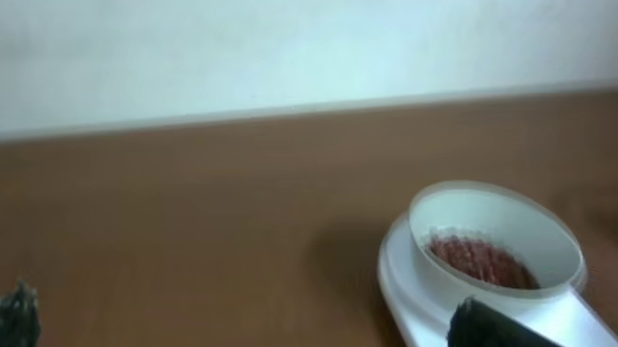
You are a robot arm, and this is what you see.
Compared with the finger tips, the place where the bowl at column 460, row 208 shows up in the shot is higher.
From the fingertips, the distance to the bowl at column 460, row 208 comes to 14.2 inches.
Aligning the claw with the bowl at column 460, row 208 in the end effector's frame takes 7.5 inches right and 5.5 inches down.
